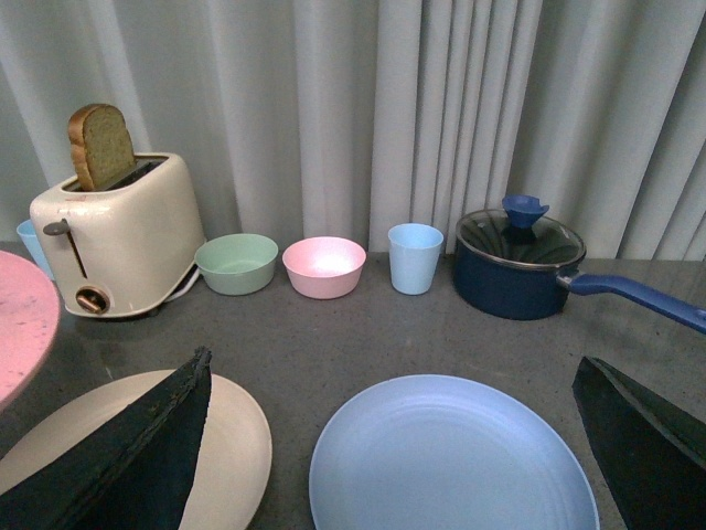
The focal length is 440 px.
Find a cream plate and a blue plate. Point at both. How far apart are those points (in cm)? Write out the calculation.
Cream plate: pixel (237, 432), depth ≈ 39.8 cm
Blue plate: pixel (452, 457), depth ≈ 39.3 cm
Gap in the image plane ≈ 19.6 cm
Depth gap = 39.8 - 39.3 = 0.5 cm
Total distance = √(gap in the image plane² + depth gap²) = √(19.6² + 0.5²) = 19.6 cm
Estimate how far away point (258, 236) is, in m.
0.687
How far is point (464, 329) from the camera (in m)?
0.560
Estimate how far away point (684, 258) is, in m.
0.718
